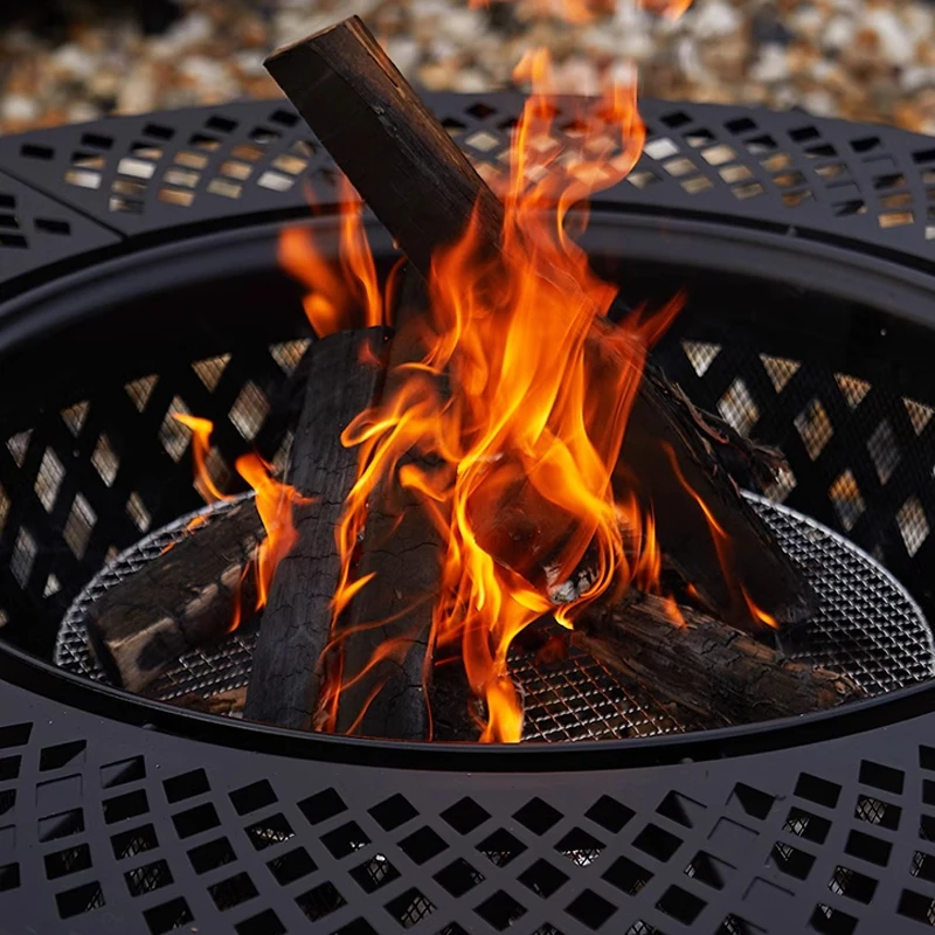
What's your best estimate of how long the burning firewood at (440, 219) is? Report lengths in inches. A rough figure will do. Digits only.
15
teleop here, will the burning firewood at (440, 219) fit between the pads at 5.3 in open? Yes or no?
Yes.
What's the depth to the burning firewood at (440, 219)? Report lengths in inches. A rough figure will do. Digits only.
44
